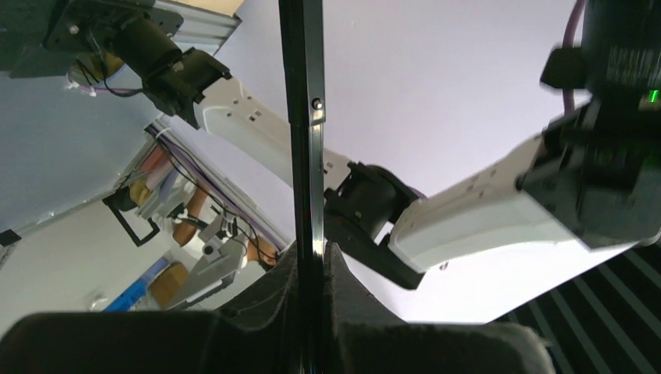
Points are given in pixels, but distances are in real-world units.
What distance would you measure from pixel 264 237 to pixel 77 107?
456 mm

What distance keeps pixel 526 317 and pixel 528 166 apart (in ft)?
7.950

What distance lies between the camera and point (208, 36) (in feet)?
2.053

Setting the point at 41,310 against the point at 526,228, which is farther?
the point at 41,310

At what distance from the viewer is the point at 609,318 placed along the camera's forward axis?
182.1 centimetres

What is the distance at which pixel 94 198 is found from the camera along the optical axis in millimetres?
825

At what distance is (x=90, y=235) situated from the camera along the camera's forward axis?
2.263 meters

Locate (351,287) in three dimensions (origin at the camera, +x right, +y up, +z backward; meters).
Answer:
(0.004, -0.026, -0.090)

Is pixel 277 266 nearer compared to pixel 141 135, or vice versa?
pixel 277 266

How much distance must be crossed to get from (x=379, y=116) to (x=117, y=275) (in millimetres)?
2639

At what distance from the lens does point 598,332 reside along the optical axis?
5.962 feet

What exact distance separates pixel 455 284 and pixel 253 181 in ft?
1.822

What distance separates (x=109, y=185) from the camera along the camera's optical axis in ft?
2.765

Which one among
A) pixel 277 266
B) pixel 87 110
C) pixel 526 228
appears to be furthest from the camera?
pixel 87 110

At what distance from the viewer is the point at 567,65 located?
17.1 cm

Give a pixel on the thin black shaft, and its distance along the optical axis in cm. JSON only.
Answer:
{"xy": [304, 156], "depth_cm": 9.0}

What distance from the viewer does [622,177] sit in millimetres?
159

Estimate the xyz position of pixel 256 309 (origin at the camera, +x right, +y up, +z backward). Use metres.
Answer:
(-0.017, -0.026, -0.073)
